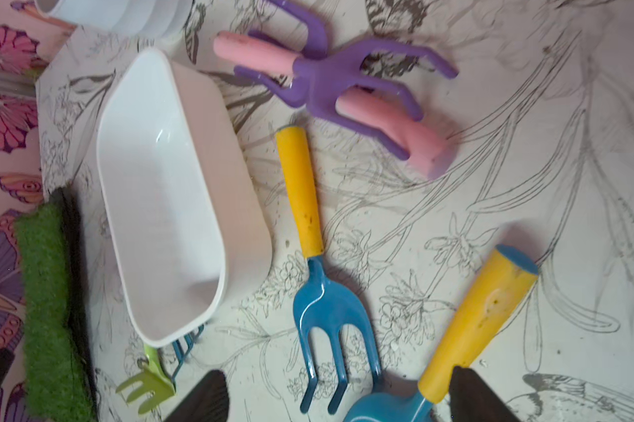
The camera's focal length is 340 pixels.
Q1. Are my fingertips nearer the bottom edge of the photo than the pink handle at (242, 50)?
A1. Yes.

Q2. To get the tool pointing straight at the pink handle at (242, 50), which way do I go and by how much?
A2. Adjust 8.4 centimetres left and 6.6 centimetres up.

